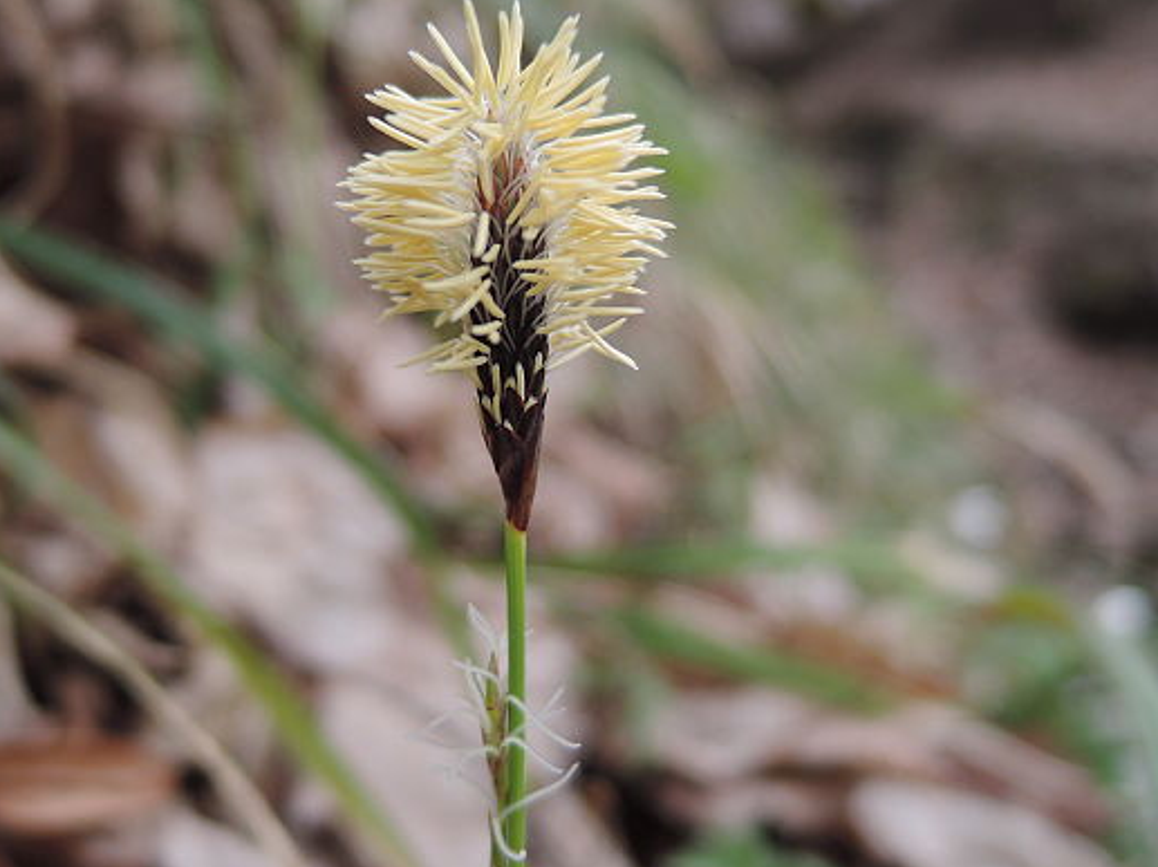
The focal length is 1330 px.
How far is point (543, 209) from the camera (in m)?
0.056
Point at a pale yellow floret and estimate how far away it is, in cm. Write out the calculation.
Location: (545, 204)
Edges: (469, 3), (531, 402)
Span in the image = sqrt((531 - 469)^2 + (402 - 3)^2) = 404 px
Real span: about 1.7 cm
Distance from the camera = focal length * real span / span in the image = 1330 * 1.7 / 404 = 5.6 cm
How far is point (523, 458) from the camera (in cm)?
5.6
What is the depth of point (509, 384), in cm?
5.6
